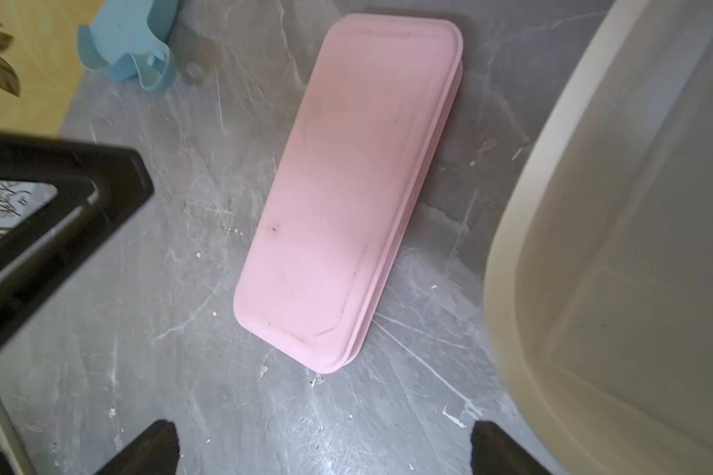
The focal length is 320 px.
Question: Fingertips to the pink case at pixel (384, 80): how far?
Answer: 185 millimeters

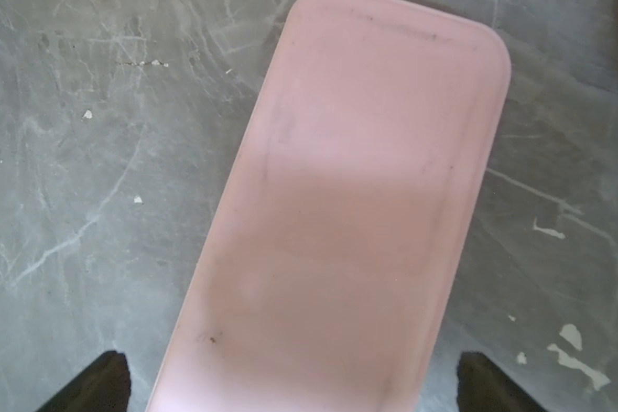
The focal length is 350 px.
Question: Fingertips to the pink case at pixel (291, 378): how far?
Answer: 72 millimeters

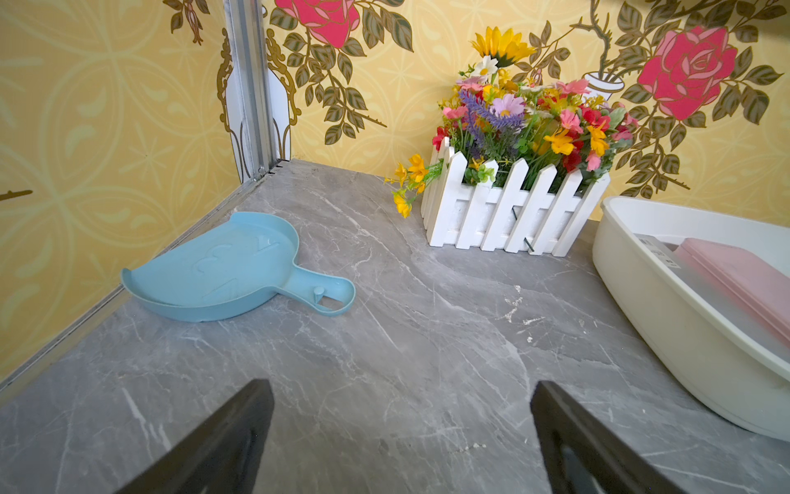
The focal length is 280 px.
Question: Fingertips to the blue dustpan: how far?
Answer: 246 millimeters

